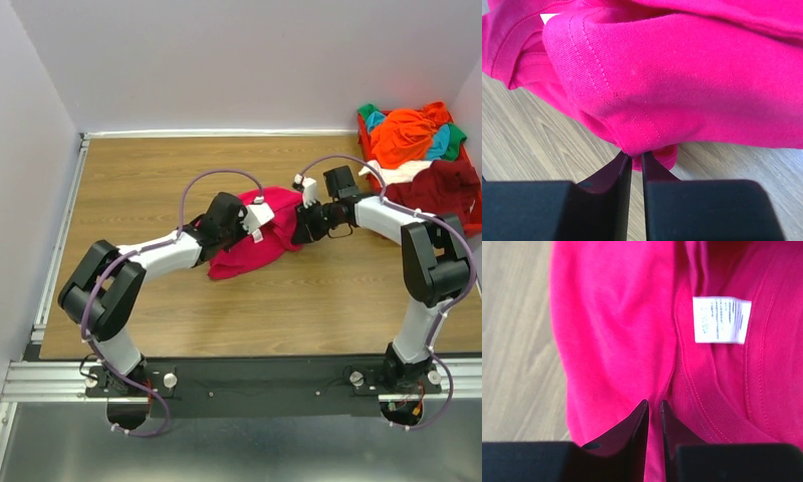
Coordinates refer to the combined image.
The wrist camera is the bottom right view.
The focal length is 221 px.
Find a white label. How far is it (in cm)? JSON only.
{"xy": [722, 320], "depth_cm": 11.9}
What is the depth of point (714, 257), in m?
0.13
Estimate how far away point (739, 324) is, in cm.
12.6
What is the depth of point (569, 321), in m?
0.17
